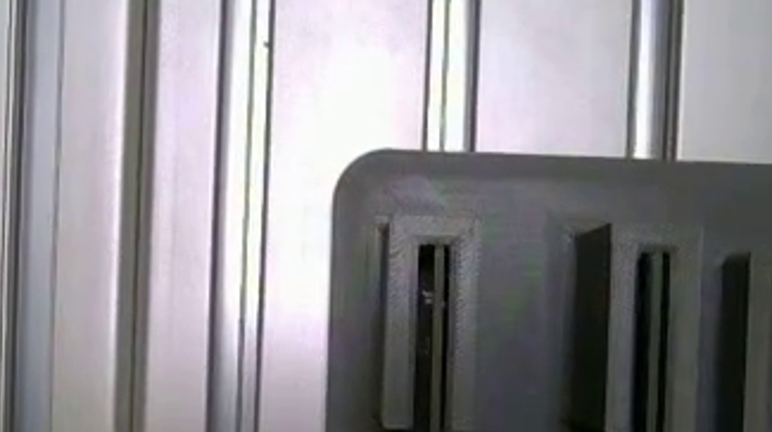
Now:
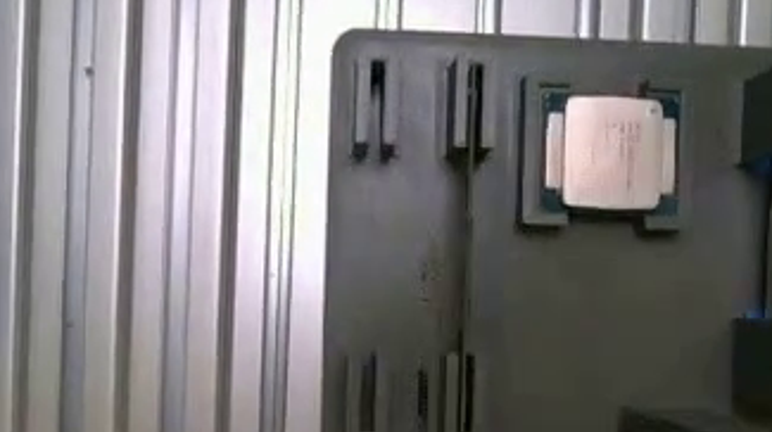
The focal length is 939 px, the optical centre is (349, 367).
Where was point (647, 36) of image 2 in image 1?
out of view
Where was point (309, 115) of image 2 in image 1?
[289, 324]
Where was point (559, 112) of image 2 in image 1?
out of view
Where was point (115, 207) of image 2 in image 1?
out of view
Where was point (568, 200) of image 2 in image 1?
out of view
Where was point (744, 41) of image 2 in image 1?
out of view
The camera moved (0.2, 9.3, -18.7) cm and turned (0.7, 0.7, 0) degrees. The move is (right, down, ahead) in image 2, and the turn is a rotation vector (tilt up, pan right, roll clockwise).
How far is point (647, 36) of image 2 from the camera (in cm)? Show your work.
In image 1: out of view, so can't triangulate
Depth by eye ≈ 37.2 cm
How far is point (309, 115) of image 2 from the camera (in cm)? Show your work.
In image 1: (289, 324)
Lens distortion: small
Without the rotation = (289, 324) rotated by (-0.7, -0.7, 0) degrees = (278, 335)
Disparity in y = 335 − 115 = 220 px
Pixels from centre = 335 − 367 = -32 px
Depth = (focal length × move down − pixels from centre × move ahead) ÷ disparity = (939 × 9.3 − (-32) × (-18.7)) ÷ 220 = (8732.7 − 598.4) ÷ 220 = 8134.3 ÷ 220 = 37.0 cm
